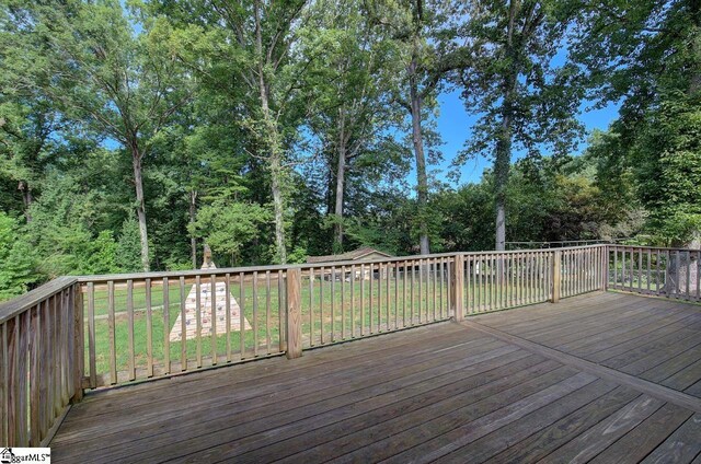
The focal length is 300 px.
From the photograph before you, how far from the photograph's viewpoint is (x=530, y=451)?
1554 mm

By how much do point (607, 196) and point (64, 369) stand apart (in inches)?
591

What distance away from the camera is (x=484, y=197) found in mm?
13734

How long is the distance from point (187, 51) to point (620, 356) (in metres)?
13.7

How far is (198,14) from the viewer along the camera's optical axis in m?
11.5

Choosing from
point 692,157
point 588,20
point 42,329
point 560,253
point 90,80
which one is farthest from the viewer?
point 90,80

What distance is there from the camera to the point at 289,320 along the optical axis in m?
2.76

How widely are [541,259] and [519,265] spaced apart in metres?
0.48

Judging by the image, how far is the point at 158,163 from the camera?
59.3 ft

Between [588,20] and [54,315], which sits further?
[588,20]

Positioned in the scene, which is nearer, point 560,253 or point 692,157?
point 560,253

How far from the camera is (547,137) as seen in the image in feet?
31.7

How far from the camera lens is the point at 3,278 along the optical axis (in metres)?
10.7

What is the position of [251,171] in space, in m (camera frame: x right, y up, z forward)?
(-5.53, 3.39, 16.95)

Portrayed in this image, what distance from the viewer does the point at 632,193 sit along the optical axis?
10672mm

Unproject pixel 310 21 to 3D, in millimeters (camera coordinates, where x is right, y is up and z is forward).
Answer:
(-1566, 8260, 11898)

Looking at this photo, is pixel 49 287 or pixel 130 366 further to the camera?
pixel 130 366

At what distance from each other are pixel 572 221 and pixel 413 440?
1499cm

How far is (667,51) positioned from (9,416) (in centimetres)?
1238

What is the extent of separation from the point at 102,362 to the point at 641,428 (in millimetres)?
6009

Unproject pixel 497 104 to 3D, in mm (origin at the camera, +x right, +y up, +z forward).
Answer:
(4790, 4149, 9875)

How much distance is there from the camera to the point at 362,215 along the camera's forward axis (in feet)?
57.0

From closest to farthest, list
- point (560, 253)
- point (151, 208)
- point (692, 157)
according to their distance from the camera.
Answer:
point (560, 253) < point (692, 157) < point (151, 208)
